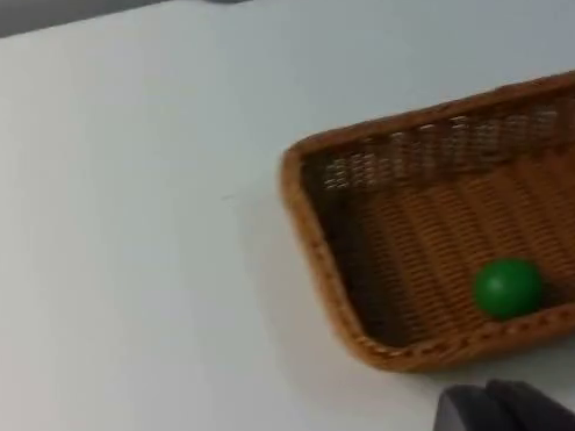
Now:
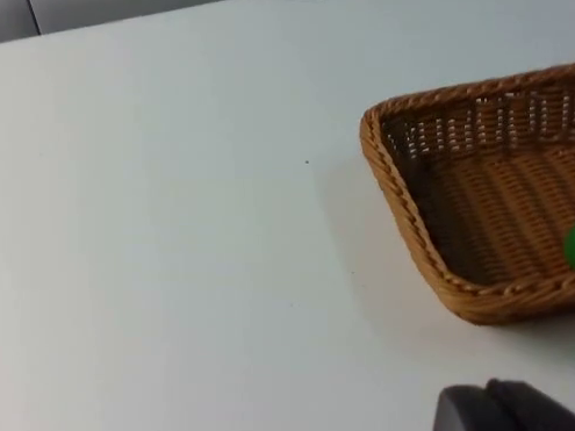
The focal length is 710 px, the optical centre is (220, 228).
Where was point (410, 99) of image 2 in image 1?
[328, 136]
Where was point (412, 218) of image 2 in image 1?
[328, 275]
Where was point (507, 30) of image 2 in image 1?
[425, 44]
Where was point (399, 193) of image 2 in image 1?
[314, 245]
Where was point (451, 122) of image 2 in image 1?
[368, 157]
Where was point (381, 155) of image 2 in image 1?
[298, 201]
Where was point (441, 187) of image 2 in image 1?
[359, 222]
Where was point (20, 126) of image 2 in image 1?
out of view
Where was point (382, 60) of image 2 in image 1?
[303, 78]
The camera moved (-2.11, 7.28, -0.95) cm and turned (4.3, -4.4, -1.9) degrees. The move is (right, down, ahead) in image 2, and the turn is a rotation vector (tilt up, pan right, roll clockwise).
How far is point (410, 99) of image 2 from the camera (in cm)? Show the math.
Match in image 1: (328, 136)
Lens distortion: small
Corrected for the turn = (328, 136) rotated by (-4.3, 4.4, 1.9) degrees = (386, 193)
Parallax in y = 193 - 99 = 94 px
Pixels from centre = 193 - 228 = -35 px
Depth = (focal length * move down - pixels from centre * move ahead) / parallax = (710 * 7.28 - (-35) * (-0.95)) / 94 = (5168.8 - 33.25) / 94 = 5135.55 / 94 = 54.6 cm
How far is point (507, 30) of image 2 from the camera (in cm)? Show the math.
Match in image 1: (425, 44)
Lens distortion: small
Corrected for the turn = (425, 44) rotated by (-4.3, 4.4, 1.9) degrees = (487, 104)
Parallax in y = 104 - 30 = 74 px
Pixels from centre = 104 - 228 = -124 px
Depth = (focal length * move down - pixels from centre * move ahead) / parallax = (710 * 7.28 - (-124) * (-0.95)) / 74 = (5168.8 - 117.8) / 74 = 5051 / 74 = 68.3 cm
